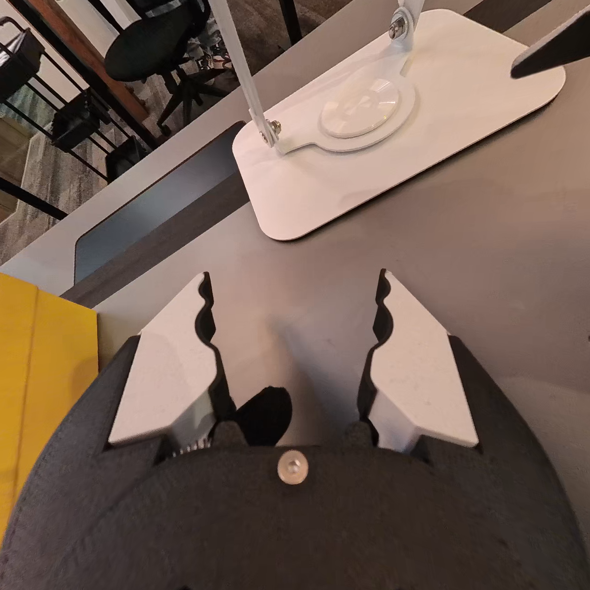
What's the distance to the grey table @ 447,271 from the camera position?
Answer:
14.6 centimeters.
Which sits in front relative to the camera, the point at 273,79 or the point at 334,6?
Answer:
The point at 273,79.
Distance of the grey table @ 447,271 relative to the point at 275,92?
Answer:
27.0 centimeters.
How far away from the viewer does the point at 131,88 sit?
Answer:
184.9 centimeters.
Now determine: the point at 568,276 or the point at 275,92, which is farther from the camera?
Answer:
The point at 275,92.
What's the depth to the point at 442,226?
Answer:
15.6 centimeters.
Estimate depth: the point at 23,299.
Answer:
18.6 centimeters.
